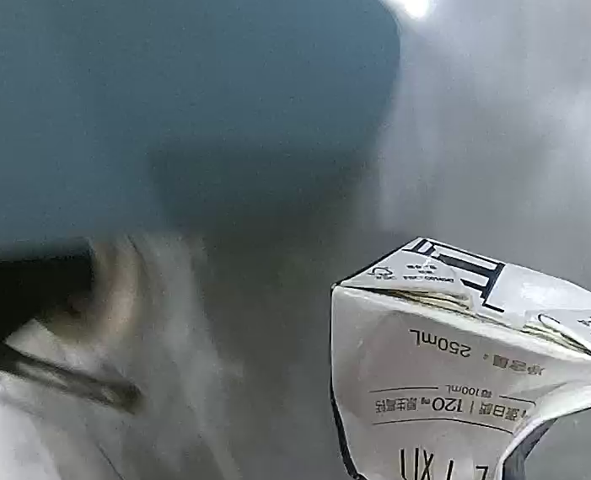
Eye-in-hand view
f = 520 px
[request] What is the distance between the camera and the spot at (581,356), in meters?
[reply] ~0.077 meters
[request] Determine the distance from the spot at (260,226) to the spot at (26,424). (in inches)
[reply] ~18.3 inches
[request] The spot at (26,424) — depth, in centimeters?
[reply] ~56.4 centimeters
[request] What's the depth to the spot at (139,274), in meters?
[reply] ~0.385 meters
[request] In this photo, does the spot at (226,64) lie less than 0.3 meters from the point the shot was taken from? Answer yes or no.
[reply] Yes
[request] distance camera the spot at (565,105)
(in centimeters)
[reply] ~20.2 centimeters
